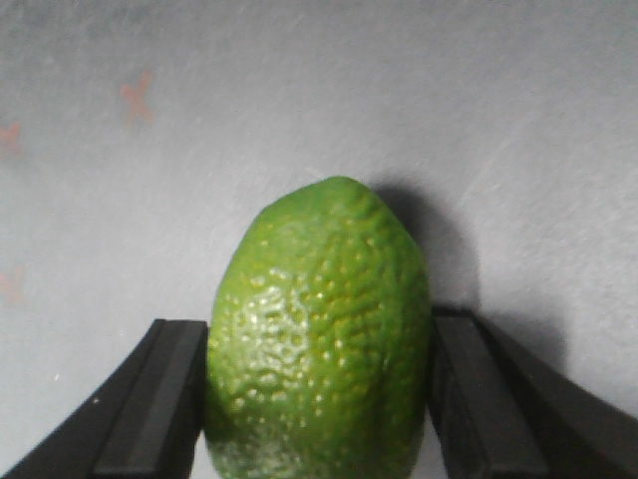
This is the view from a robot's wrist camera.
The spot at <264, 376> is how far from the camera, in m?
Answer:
0.098
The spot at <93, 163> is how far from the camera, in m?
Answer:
0.165
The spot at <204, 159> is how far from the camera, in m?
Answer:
0.152
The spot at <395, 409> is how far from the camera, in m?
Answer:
0.102
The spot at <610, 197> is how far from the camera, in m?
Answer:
0.117
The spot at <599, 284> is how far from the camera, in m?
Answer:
0.117
